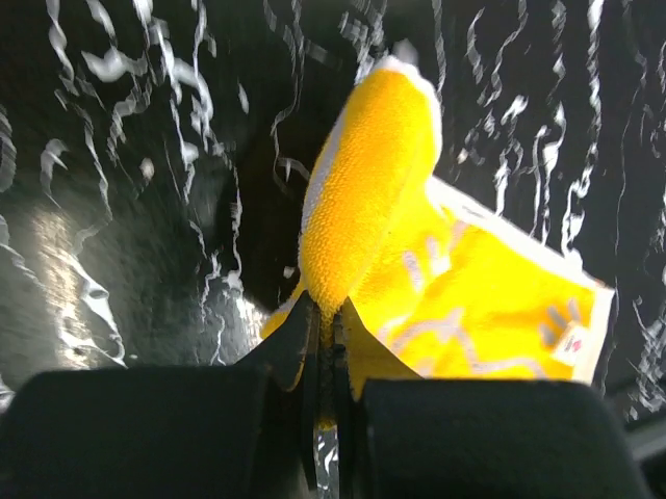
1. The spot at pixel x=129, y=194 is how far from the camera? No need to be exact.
The spot at pixel x=129, y=194 appears at a camera distance of 20 cm.
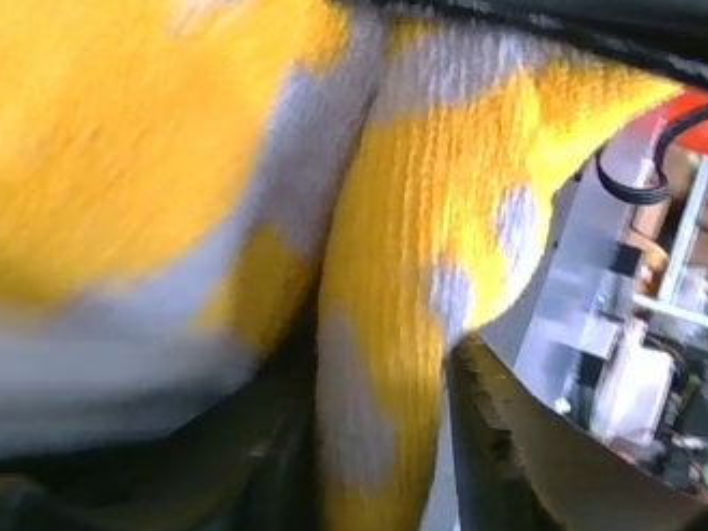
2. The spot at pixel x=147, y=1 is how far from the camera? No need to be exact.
The spot at pixel x=147, y=1 appears at a camera distance of 7 cm.
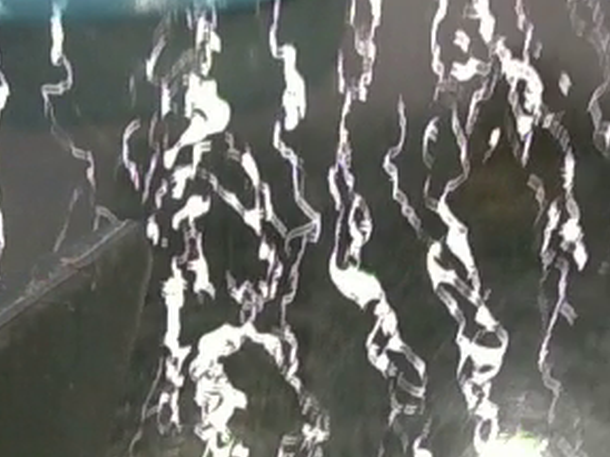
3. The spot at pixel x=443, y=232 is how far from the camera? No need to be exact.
The spot at pixel x=443, y=232 appears at a camera distance of 47 cm.
